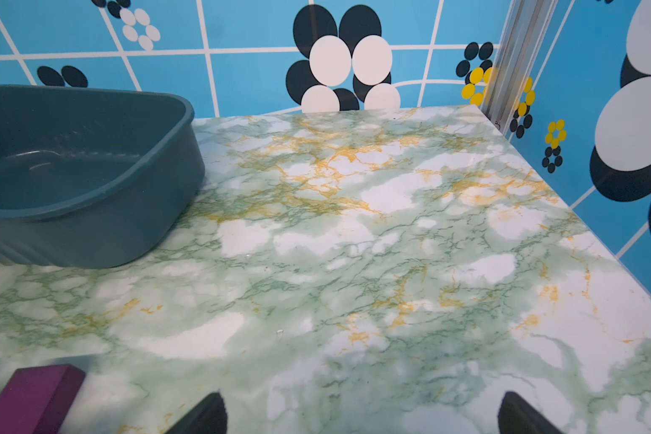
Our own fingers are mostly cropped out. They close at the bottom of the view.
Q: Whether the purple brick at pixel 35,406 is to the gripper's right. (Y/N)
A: N.
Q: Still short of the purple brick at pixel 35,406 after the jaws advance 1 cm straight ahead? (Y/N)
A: Y.
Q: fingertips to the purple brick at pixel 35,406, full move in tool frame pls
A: Left 16.5 cm / down 4.5 cm / forward 3.2 cm.
